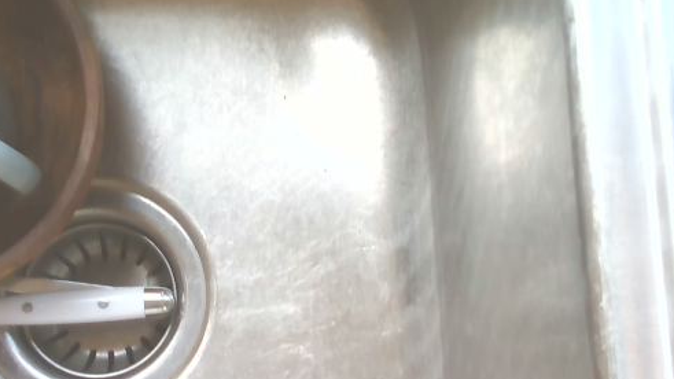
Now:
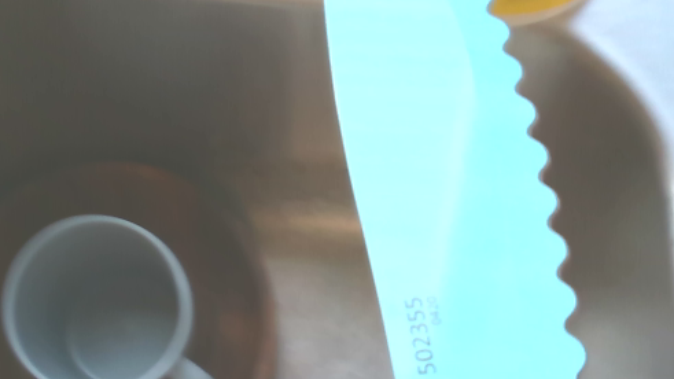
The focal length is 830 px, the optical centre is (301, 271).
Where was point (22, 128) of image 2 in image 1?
out of view
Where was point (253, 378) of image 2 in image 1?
[78, 150]
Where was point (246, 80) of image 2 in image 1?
out of view
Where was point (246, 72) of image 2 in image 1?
out of view
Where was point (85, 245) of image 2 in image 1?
out of view
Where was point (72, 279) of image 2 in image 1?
out of view
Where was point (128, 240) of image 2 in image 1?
out of view
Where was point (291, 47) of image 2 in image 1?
out of view
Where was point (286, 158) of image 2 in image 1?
out of view
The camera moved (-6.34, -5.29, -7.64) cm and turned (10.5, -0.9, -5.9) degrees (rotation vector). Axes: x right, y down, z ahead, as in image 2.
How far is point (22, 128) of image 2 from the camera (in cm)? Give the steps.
Match in image 1: out of view, so can't triangulate
Depth ≈ 46.0 cm
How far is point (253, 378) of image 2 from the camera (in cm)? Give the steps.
Match in image 1: (78, 150)
Lens distortion: small
Without the rotation = (78, 150) rotated by (-10.5, 0.9, 5.9) degrees = (100, 282)
Shift in x = 100 - 253 = -153 px
Pixels from centre = 100 - 301 = -201 px
Depth = (focal length × move right - pixels from centre × move ahead) / shift = (830 × (-6.34) - (-201) × (-7.64)) / (-153) = (-5262.2 - 1535.64) / (-153) = -6797.84 / (-153) = 44.4 cm
